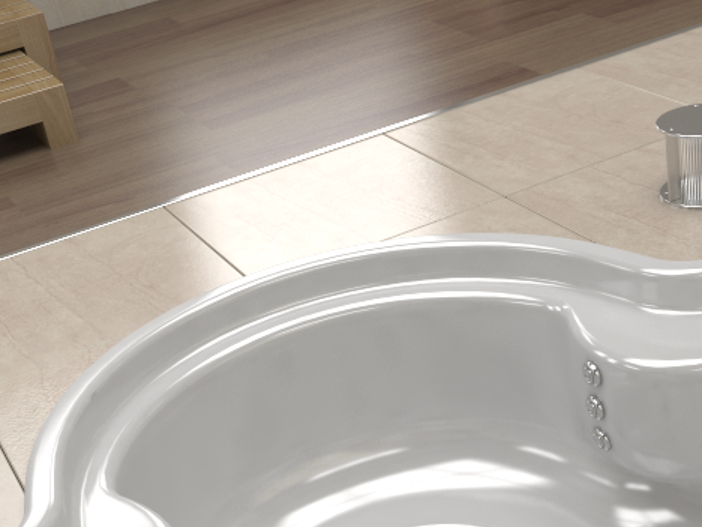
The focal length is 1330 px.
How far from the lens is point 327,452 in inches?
92.1

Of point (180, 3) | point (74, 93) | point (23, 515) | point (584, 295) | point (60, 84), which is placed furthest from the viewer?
point (180, 3)

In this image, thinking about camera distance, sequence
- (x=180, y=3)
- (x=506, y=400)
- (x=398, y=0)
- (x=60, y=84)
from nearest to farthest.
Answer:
(x=506, y=400), (x=60, y=84), (x=398, y=0), (x=180, y=3)

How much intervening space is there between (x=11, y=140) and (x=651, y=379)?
1883 millimetres

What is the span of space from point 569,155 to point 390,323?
553 mm

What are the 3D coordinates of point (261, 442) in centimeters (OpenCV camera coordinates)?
(-15, 31, 227)

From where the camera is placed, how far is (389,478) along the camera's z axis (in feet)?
7.67

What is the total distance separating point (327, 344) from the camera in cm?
227

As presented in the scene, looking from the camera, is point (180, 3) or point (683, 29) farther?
point (180, 3)

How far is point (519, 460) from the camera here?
7.52 feet

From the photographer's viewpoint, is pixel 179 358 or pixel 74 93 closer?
pixel 179 358

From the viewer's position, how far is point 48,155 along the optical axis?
10.2ft

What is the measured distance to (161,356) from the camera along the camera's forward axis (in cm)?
215

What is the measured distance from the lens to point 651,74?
2907 millimetres

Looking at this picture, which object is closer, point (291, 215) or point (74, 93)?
point (291, 215)

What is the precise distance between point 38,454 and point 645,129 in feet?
4.52

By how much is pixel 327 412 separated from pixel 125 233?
1.89 feet

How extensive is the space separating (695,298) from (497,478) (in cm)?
50

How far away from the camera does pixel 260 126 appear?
119 inches

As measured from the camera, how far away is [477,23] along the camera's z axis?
137 inches

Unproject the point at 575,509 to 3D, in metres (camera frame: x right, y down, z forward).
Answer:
(0.37, 0.41, 2.19)

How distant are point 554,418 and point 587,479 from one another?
0.12 meters

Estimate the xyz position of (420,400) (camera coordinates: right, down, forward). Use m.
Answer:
(0.12, 0.24, 2.34)
